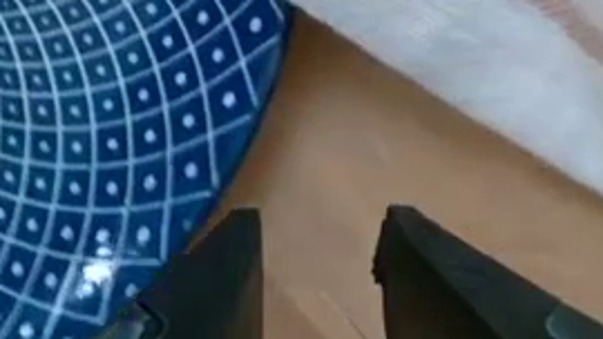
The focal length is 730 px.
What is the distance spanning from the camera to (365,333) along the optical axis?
16.4cm

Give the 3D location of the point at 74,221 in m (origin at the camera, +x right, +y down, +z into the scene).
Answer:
(-0.049, 0.011, 0.155)

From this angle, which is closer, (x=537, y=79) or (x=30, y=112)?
(x=537, y=79)

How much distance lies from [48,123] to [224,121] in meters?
0.043

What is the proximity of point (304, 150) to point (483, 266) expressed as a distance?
0.293 ft

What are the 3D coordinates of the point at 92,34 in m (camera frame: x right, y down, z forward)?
(-0.048, -0.031, 0.163)

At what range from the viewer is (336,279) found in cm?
16.5

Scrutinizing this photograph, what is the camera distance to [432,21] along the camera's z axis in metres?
0.133

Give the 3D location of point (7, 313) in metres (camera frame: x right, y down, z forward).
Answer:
(-0.062, 0.030, 0.152)

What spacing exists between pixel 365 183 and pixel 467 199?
0.075 feet

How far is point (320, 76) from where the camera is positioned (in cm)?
16.7

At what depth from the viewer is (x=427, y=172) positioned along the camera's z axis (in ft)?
0.535

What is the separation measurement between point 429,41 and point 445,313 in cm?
6.4

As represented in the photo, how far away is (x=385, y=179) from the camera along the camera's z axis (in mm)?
167

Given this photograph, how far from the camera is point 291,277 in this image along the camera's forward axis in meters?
0.168

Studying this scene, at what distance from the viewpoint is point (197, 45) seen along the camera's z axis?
15.6cm

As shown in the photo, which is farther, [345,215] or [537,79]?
[345,215]

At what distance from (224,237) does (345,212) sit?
0.080 metres

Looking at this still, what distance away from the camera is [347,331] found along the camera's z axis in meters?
0.164

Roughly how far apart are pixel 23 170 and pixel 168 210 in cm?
3.7
